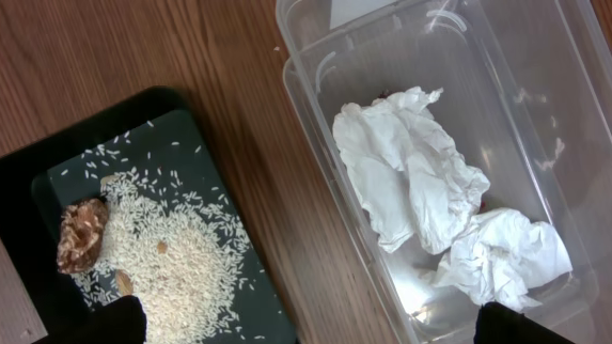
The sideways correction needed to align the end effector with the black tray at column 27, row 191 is 25.9 cm left.
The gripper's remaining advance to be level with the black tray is 20.9 cm.
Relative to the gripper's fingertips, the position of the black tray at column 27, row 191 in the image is higher.
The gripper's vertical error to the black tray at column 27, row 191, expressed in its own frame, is 6.4 cm down.
